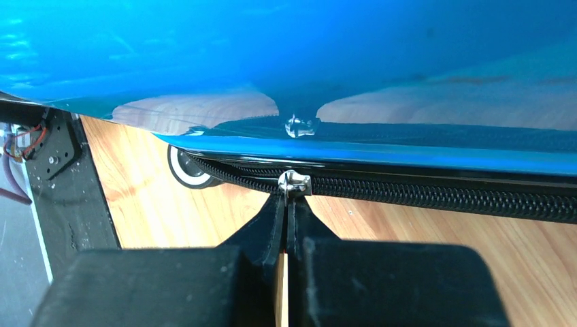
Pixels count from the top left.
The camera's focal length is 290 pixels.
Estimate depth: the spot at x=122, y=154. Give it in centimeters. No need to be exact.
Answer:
34cm or so.
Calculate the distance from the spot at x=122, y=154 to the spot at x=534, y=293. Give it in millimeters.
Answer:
Somewhere around 394mm.
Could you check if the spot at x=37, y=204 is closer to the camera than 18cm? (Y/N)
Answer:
N
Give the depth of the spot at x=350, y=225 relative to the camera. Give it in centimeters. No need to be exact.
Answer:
Somewhere near 23cm.
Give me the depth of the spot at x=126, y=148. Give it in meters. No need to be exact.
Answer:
About 0.34m from the camera.
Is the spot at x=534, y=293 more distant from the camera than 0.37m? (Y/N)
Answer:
N
